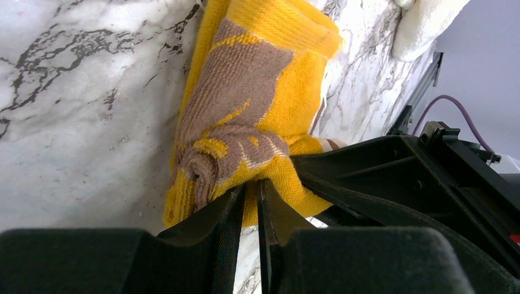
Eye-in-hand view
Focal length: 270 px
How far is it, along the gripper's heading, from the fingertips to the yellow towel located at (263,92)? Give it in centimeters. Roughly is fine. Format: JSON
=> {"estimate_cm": 3}
